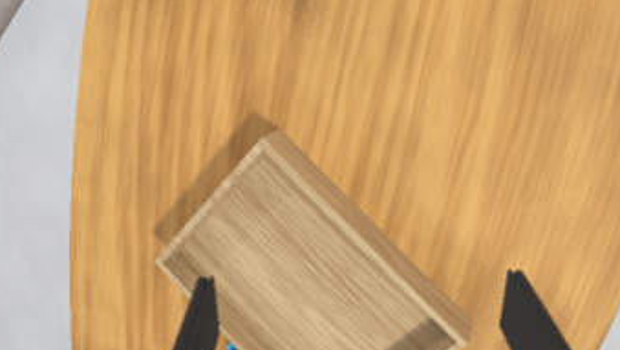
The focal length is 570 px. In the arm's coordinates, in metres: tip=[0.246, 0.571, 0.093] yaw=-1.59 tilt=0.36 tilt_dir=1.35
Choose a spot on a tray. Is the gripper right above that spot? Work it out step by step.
Tray: pixel (313, 286)
Spot straight below the gripper: (454, 141)
Gap right in the picture ≈ -0.078 m
Gap up in the picture ≈ -0.095 m
Picture right, in the arm's axes = (cos(yaw), sin(yaw)) = (cos(-1.59), sin(-1.59)) = (-0.019, -1.000)
Picture up, in the arm's axes = (-sin(yaw), cos(yaw)) = (1.000, -0.019)
Move = gap right × picture right + gap up × picture up = -0.078 × (-0.019, -1.000) + (-0.095) × (1.000, -0.019) = (-0.094, 0.080) m
Goal = tip + move = (0.246, 0.571) + (-0.094, 0.080) = (0.152, 0.651) m
Length of the move = √((-0.094)² + 0.080²) = 0.123 m
Lined up (within 0.02 m)? 0.123 ≥ 0.02, so no
